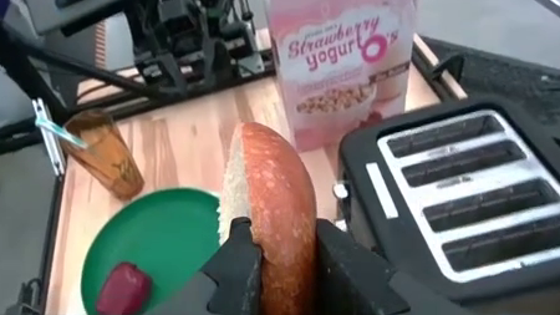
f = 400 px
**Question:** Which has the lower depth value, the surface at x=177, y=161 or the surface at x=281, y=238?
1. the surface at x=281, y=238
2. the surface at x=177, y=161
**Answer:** 1.

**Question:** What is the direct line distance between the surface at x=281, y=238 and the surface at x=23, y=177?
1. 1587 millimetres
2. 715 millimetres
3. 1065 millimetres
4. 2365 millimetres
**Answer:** 4.

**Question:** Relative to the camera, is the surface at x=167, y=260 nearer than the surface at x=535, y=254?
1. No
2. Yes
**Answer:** 1.

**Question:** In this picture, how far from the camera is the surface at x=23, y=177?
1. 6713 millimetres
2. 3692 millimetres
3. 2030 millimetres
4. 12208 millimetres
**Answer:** 3.

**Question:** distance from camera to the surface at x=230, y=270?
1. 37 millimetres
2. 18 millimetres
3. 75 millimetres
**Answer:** 3.

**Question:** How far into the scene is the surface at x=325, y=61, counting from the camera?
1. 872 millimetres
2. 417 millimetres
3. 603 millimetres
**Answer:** 3.

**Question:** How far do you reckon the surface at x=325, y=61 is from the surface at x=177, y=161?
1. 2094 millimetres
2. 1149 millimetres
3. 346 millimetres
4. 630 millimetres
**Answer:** 3.

